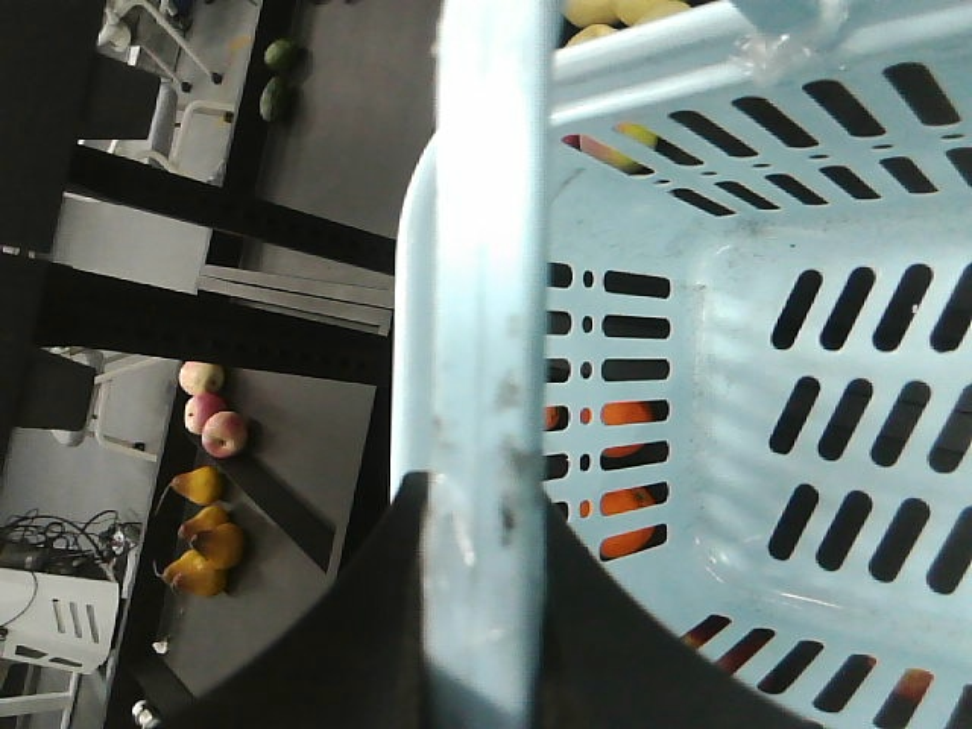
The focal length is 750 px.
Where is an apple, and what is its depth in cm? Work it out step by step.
Position in the image: (224, 432)
Edges: (224, 410), (224, 457)
Apparent size = 457 − 410 = 47 px
Real size ≈ 8.4 cm
Depth = focal length × real size / apparent size = 750 × 8.4 / 47 = 134.0 cm
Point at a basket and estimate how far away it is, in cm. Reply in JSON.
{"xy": [761, 272], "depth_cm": 30.4}
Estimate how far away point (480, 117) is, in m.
0.081
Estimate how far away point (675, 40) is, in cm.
17.2
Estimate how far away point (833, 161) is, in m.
0.227
